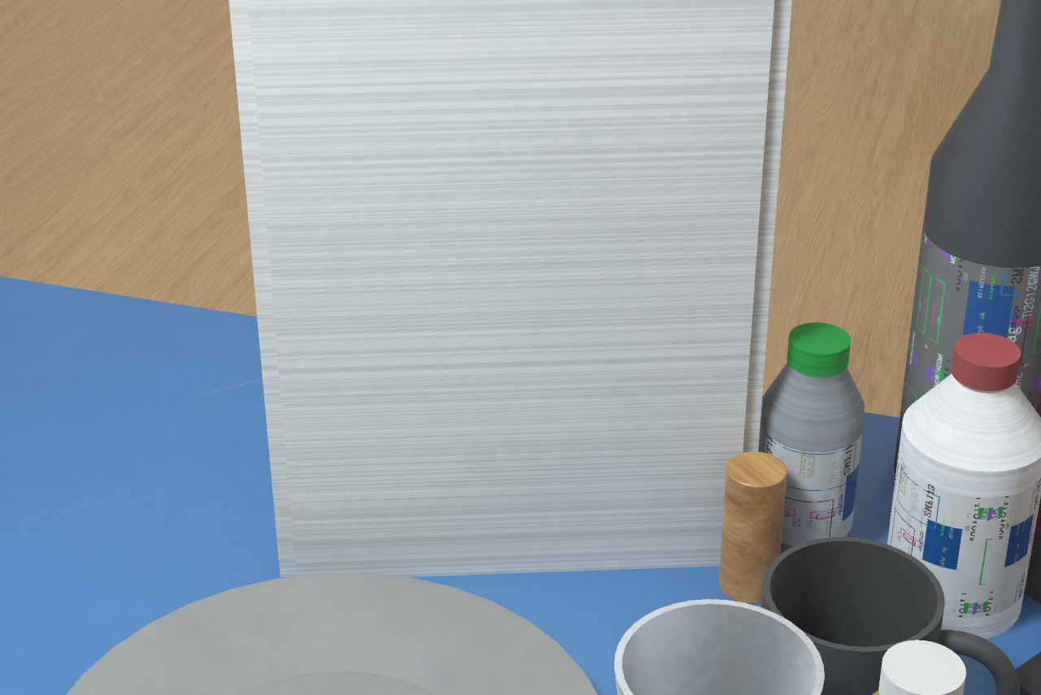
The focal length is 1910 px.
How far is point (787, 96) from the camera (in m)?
2.93
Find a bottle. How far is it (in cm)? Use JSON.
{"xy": [972, 485], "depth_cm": 88.1}
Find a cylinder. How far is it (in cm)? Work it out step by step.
Pixel: (751, 523)
Edges: (722, 525), (782, 529)
Size in the image = sqrt((782 - 722)^2 + (529 - 525)^2) = 60 px
Physical size: about 2.9 cm
Distance from the camera = focal length * physical size / size in the image = 1910 * 2.9 / 60 = 92.3 cm
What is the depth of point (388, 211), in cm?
86.2
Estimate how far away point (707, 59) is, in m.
0.83
